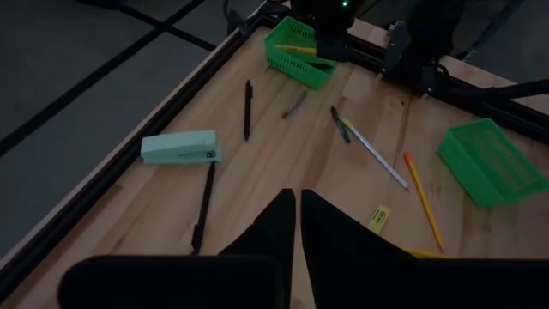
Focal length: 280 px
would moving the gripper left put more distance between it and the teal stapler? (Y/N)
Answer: N
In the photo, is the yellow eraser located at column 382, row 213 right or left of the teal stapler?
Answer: Right
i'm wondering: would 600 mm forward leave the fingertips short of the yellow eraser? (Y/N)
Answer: N
